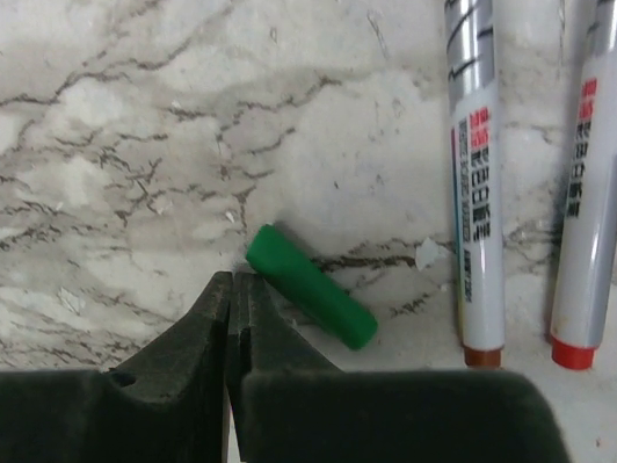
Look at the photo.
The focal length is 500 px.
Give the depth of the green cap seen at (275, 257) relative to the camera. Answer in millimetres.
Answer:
About 138 millimetres.
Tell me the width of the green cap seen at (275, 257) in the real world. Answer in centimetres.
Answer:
Around 1.1 centimetres, I'd say.
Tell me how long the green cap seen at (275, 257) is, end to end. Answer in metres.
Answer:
0.043 metres, roughly.
